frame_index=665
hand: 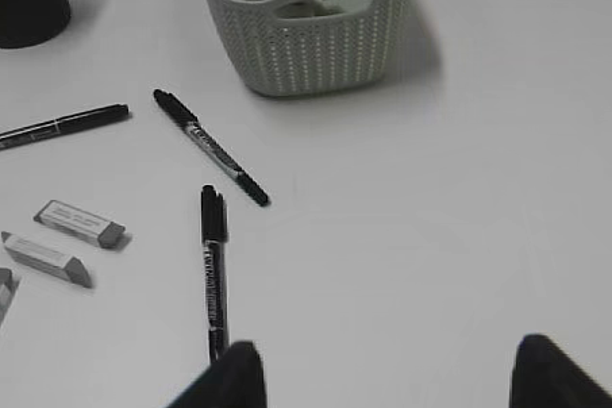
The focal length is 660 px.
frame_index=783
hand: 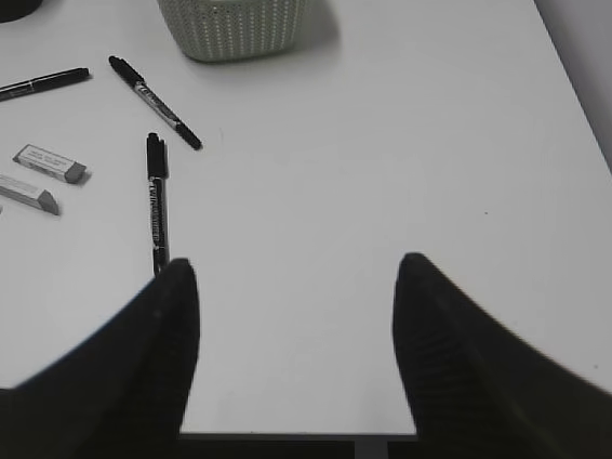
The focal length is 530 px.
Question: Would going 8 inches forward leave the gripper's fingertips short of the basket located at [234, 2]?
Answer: Yes

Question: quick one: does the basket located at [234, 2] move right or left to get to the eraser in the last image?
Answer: Left

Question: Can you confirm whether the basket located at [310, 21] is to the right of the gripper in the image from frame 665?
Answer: No

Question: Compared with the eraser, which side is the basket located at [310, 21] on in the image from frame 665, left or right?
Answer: Right

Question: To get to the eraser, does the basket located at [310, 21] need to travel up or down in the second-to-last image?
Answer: Down

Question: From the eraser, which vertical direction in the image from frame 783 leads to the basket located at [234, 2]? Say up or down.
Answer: Up

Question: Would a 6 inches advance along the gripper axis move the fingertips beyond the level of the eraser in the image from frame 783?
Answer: No

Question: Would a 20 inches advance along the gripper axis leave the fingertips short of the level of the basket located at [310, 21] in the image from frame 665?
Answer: No

